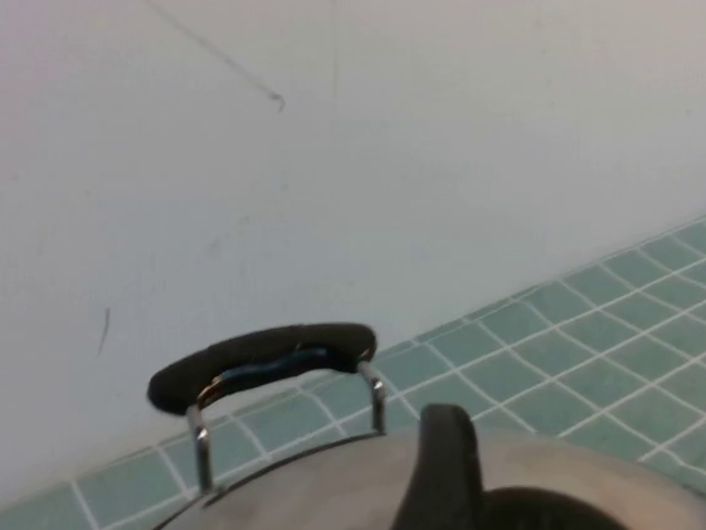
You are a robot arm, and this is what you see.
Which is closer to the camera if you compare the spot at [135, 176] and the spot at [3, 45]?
The spot at [3, 45]
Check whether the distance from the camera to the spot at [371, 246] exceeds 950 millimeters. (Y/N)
N
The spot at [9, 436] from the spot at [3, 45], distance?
Roughly 200 millimeters
